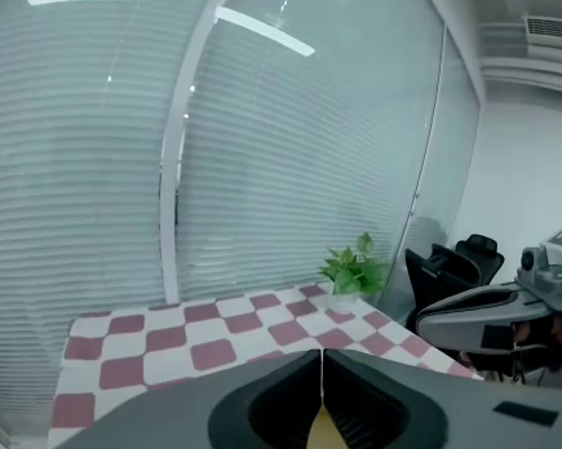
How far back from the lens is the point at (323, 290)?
~62.1 centimetres
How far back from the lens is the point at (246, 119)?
~47.8 centimetres
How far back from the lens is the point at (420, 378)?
~4.7 centimetres
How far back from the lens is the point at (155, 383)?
~24.1 centimetres
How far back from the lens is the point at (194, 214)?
~48.0 centimetres
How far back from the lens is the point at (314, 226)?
~65.4 centimetres
